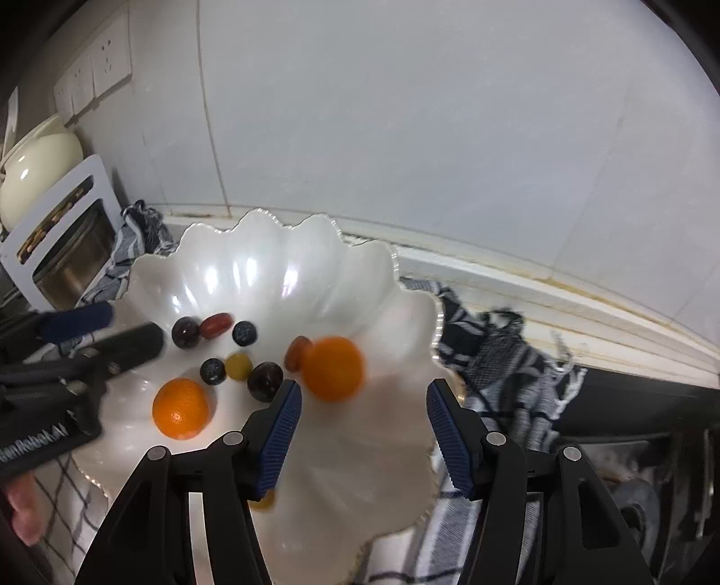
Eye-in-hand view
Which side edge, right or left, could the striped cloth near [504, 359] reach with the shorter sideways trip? right
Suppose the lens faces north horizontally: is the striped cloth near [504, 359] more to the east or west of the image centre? east
